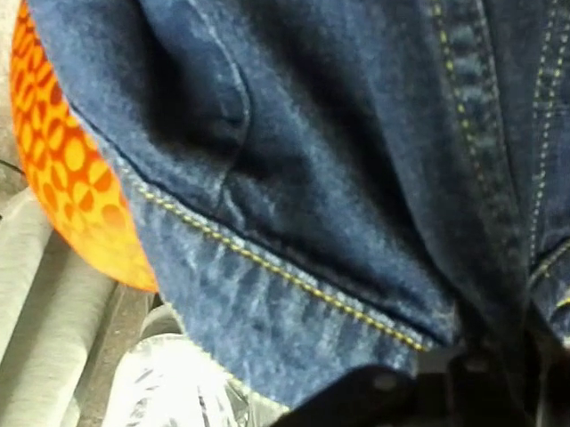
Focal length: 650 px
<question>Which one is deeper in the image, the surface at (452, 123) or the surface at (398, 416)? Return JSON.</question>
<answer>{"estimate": "surface at (452, 123)"}</answer>
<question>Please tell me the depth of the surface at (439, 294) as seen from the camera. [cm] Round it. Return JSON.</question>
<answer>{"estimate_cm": 15}</answer>
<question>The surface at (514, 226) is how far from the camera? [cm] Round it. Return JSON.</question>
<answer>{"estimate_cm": 15}</answer>
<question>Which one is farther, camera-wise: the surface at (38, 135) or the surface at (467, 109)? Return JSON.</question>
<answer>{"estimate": "surface at (38, 135)"}</answer>
